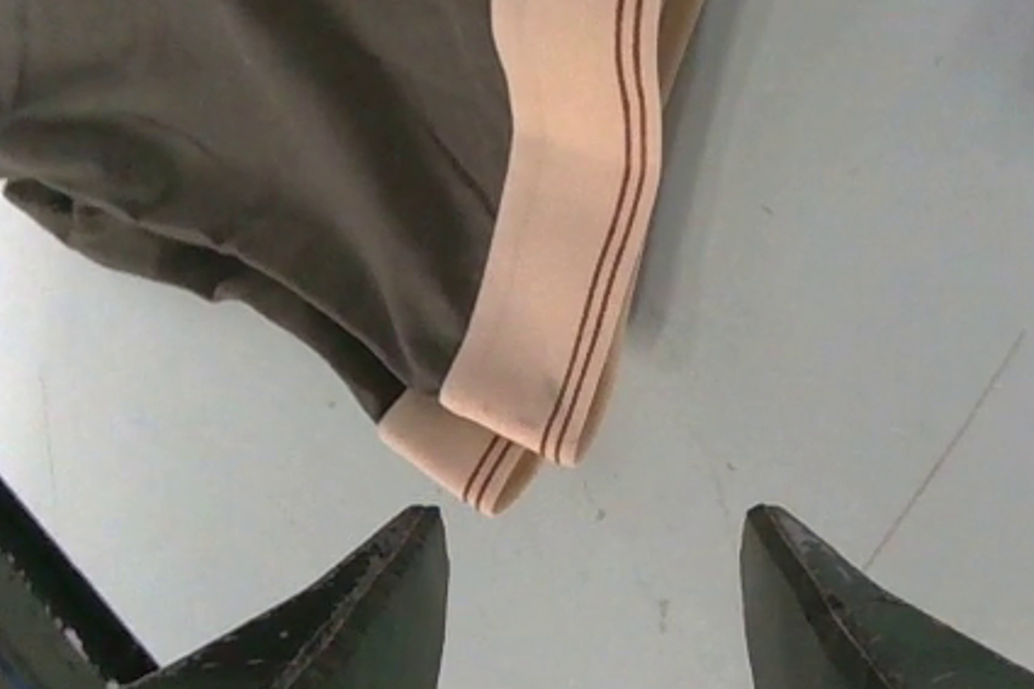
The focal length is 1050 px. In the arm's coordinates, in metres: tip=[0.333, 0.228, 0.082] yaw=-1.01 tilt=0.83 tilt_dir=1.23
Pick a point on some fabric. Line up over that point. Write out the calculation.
Fabric: at (341, 23)
Going straight down, the gripper lands at: (792, 416)
Offset right in the picture ≈ -0.104 m
Offset up in the picture ≈ 0.076 m
Picture right, in the arm's axes = (cos(yaw), sin(yaw)) = (cos(-1.01), sin(-1.01)) = (0.532, -0.847)
Picture up, in the arm's axes = (-sin(yaw), cos(yaw)) = (0.847, 0.532)
Move = offset right * picture right + offset up * picture up = -0.104 * (0.532, -0.847) + 0.076 * (0.847, 0.532) = (0.009, 0.129) m
Goal = tip + move = (0.333, 0.228) + (0.009, 0.129) = (0.342, 0.357) m
Length of the move = sqrt(0.009^2 + 0.129^2) = 0.129 m
Lined up already (within 0.02 m)? 0.129 >= 0.02, so no
